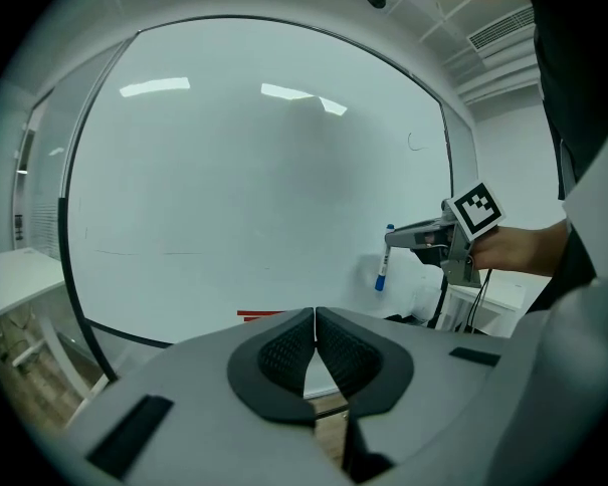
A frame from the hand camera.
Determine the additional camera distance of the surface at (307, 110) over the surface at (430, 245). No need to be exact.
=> 57mm
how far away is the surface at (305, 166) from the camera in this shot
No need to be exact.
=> 271mm
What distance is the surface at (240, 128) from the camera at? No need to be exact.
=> 228mm
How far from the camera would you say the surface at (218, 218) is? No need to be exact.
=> 246mm
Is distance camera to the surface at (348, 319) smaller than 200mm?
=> yep
